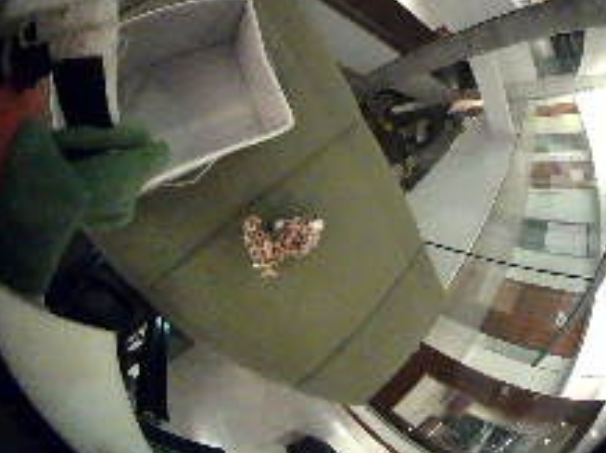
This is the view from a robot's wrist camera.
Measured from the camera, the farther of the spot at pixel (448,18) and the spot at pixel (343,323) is the spot at pixel (448,18).
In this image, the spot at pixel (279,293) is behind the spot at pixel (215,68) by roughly 0.22 meters.
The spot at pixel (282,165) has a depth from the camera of 0.48 meters.
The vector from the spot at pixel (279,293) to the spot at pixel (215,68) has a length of 0.55 meters.
